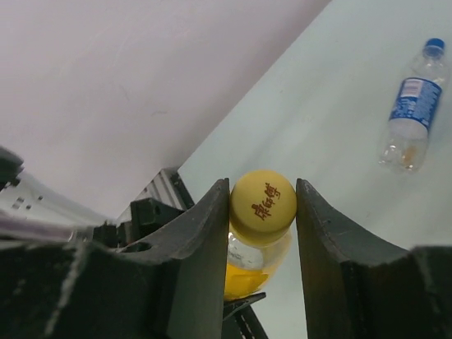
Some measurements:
If a flashlight at the bottle @ (404, 146) were aimed straight at the yellow cap @ (264, 196), which way across the photo would its beam point, right or left?
left
If this photo were turned upside down, would the yellow cap @ (264, 196) show up to the right or left of the bottle @ (404, 146)?
right
Which of the yellow cap @ (264, 196) or the bottle @ (404, 146) could the wrist camera touch with a longer straight move?
the bottle
